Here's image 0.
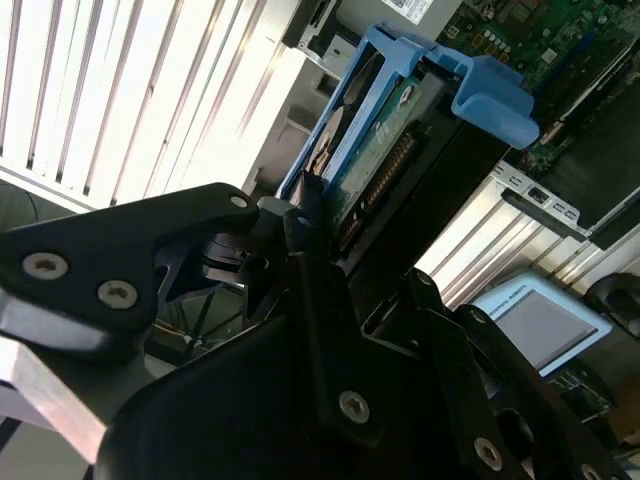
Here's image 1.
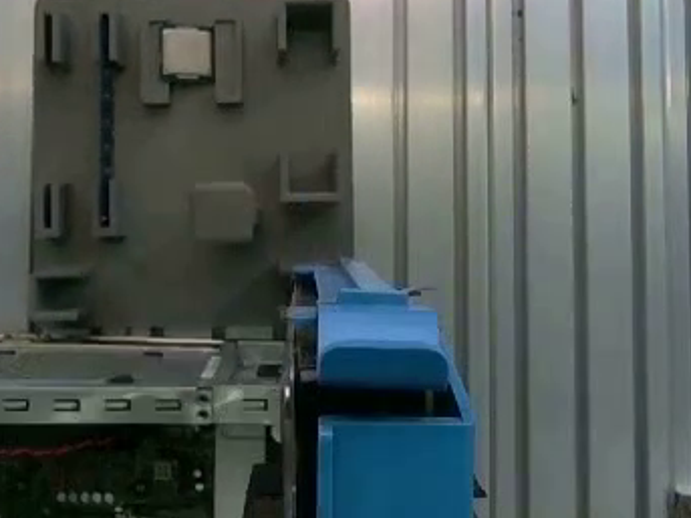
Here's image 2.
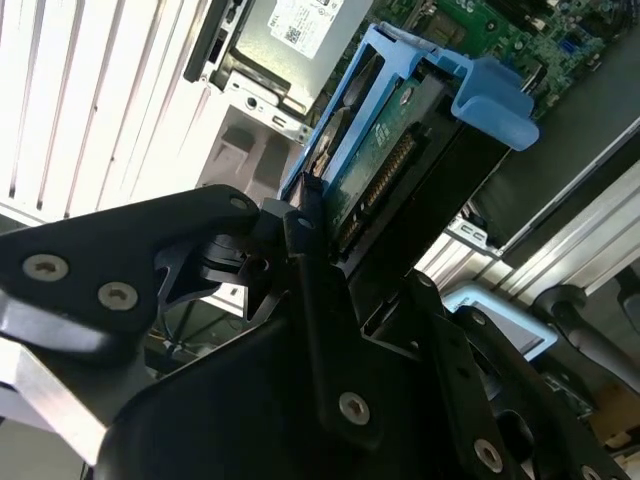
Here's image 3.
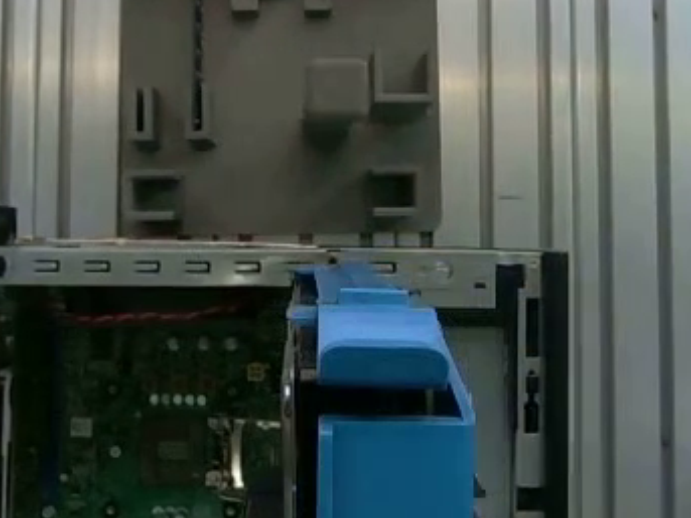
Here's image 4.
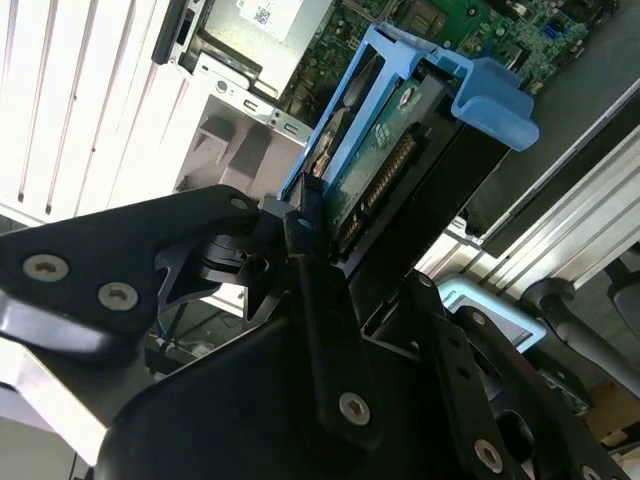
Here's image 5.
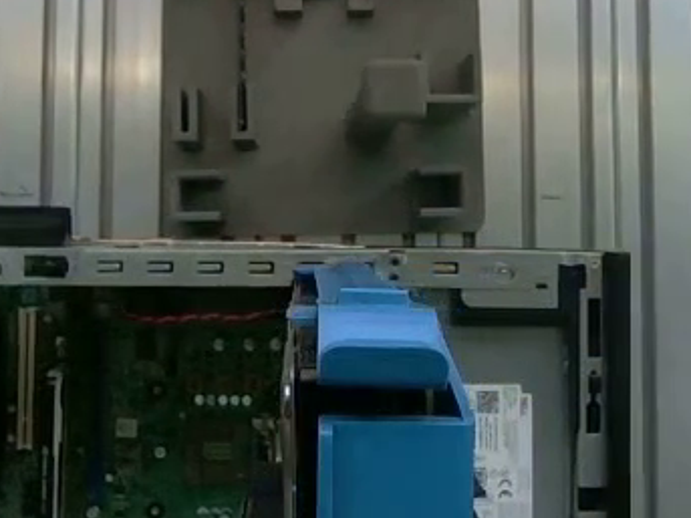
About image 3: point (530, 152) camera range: 536 millimetres
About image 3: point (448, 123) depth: 532 millimetres
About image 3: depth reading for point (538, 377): 367 millimetres
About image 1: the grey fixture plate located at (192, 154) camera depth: 512 millimetres
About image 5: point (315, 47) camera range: 515 millimetres
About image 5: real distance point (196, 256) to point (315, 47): 220 millimetres
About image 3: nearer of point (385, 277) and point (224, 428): point (385, 277)
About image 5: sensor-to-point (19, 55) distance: 511 millimetres
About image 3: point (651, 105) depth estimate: 542 millimetres
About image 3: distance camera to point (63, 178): 518 millimetres
